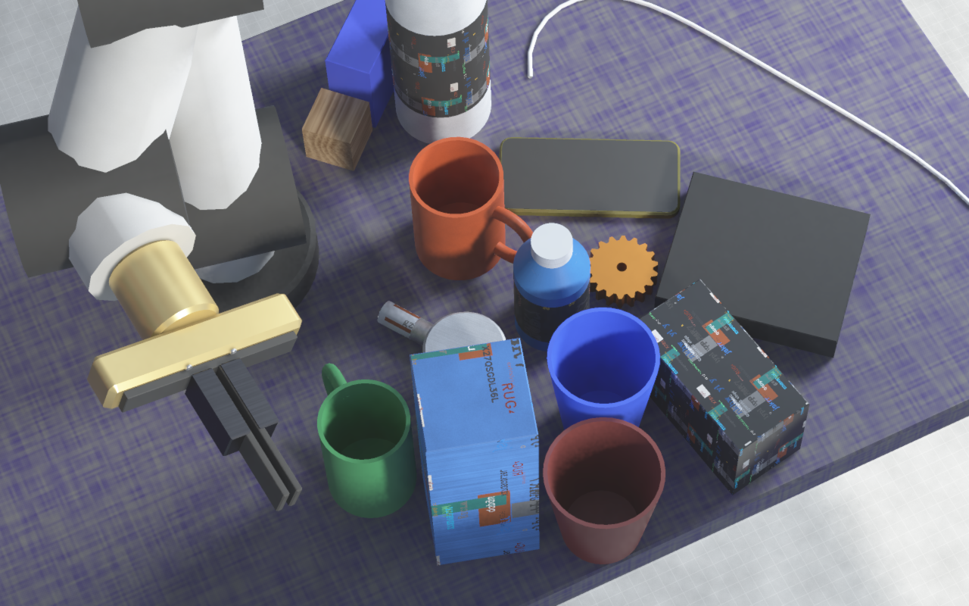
**Question:** I'd like the distance from the camera to the point at x=111, y=225.
**Answer:** 5 feet

**Question:** I need to know if the box at x=362, y=57 is closer than 3 feet to the camera.
**Answer:** no

**Question:** How much distance separates the camera from the gear at x=622, y=271?
**Answer:** 6 feet

**Question:** farther from camera: the point at x=844, y=491 or the point at x=226, y=270?
**Answer:** the point at x=844, y=491

**Question:** How far into the scene is the cup at x=602, y=366, counting from the camera?
**Answer:** 6 feet

**Question:** how far apart the cup at x=602, y=366 and the box at x=362, y=57
**Answer:** 1 foot

**Question:** I'd like the distance from the camera to the point at x=714, y=505.
**Answer:** 6 feet

**Question:** i need the depth for the point at x=500, y=223
**Answer:** 6 feet

